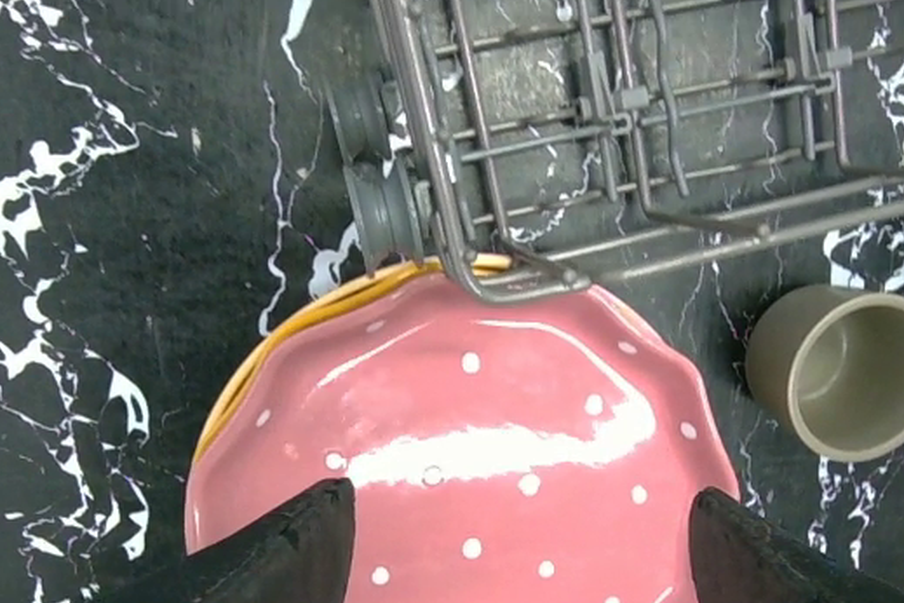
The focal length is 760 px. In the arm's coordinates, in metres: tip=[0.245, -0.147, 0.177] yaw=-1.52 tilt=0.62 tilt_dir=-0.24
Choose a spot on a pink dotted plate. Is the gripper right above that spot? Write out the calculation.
Pink dotted plate: pixel (509, 422)
Spot straight below the gripper: (453, 371)
Error right in the image: about 0.019 m
Error up in the image: about -0.020 m
Image right, in the arm's axes = (cos(yaw), sin(yaw)) = (cos(-1.52), sin(-1.52)) = (0.051, -0.999)
Image up, in the arm's axes = (-sin(yaw), cos(yaw)) = (0.999, 0.051)
Move = error right * image right + error up * image up = 0.019 * (0.051, -0.999) + (-0.020) * (0.999, 0.051) = (-0.019, -0.020) m
Goal = tip + move = (0.245, -0.147) + (-0.019, -0.020) = (0.226, -0.167) m
Length of the move = sqrt((-0.019)^2 + (-0.020)^2) = 0.028 m
Lined up (within 0.02 m)? 0.028 >= 0.02, so no
